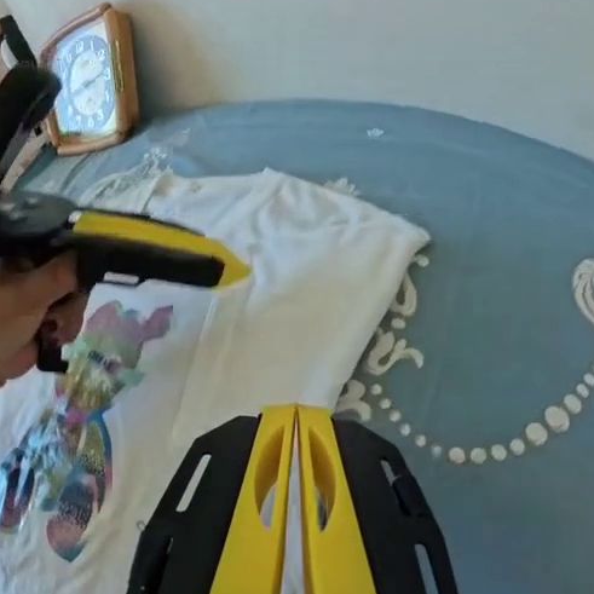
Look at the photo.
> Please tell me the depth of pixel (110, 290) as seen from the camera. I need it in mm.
371 mm
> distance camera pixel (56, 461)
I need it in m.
0.237 m
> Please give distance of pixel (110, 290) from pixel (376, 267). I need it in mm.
291 mm
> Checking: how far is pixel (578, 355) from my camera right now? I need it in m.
0.227 m
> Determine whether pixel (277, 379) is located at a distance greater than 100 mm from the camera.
yes
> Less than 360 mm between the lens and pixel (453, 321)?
yes
